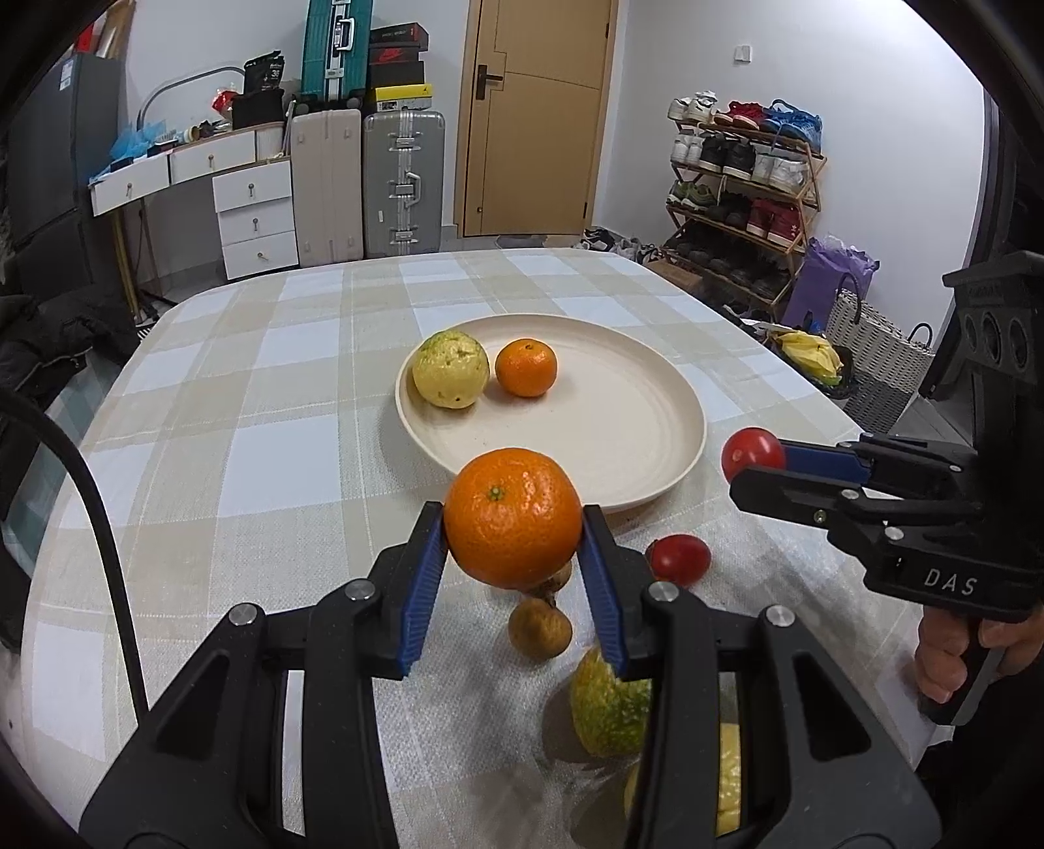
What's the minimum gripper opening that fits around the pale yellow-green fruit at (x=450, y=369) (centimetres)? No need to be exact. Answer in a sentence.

To grasp the pale yellow-green fruit at (x=450, y=369), the gripper must open about 6 centimetres.

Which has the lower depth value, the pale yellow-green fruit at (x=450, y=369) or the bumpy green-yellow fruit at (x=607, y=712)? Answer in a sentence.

Of the pale yellow-green fruit at (x=450, y=369) and the bumpy green-yellow fruit at (x=607, y=712), the lower depth value goes to the bumpy green-yellow fruit.

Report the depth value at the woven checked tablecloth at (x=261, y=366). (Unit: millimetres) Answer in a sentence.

Measured from the camera, the woven checked tablecloth at (x=261, y=366) is 326 millimetres away.

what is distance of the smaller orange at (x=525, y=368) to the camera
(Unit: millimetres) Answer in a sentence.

Relative to the camera, the smaller orange at (x=525, y=368) sits at a depth of 295 millimetres.

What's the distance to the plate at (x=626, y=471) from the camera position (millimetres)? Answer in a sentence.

Seen from the camera, the plate at (x=626, y=471) lies at a depth of 261 millimetres.

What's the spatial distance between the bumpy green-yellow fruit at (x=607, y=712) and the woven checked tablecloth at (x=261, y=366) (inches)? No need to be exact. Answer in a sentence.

The distance from the bumpy green-yellow fruit at (x=607, y=712) to the woven checked tablecloth at (x=261, y=366) is 15 inches.

